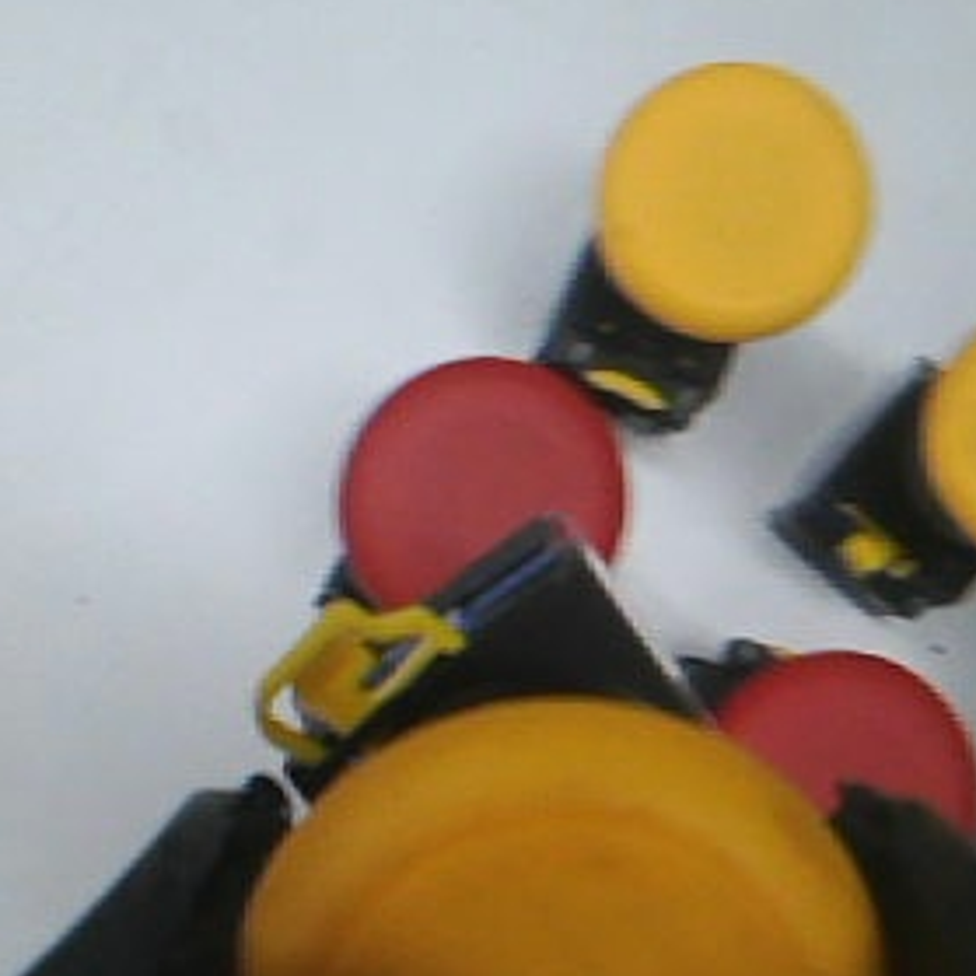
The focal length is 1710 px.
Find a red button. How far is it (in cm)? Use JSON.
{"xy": [484, 446], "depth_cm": 22.0}
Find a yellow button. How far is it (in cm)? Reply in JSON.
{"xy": [732, 229], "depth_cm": 22.8}
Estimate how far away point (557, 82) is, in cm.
30.6
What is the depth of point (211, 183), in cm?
29.5
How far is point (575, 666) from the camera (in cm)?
14.0
